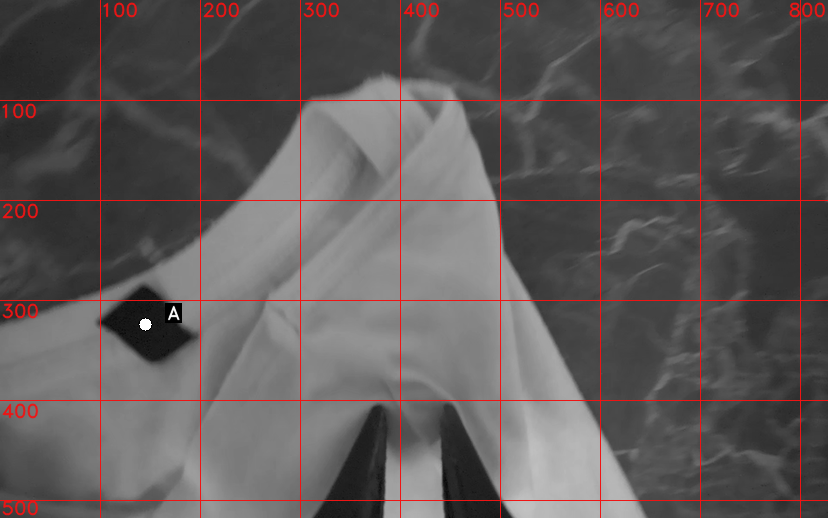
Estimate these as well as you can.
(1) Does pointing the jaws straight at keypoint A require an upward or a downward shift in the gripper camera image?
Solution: up
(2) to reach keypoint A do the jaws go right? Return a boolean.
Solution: false
